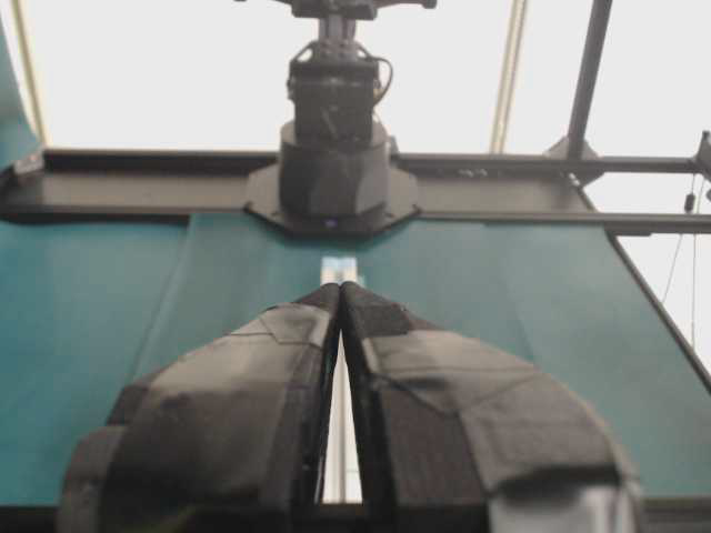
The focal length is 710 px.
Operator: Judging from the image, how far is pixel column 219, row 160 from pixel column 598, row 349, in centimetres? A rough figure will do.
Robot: 51cm
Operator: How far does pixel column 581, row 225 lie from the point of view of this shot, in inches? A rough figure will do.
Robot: 30in
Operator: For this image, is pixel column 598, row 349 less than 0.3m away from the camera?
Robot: no
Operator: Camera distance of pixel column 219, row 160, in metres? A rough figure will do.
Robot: 0.87m
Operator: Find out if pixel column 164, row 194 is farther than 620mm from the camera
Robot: yes
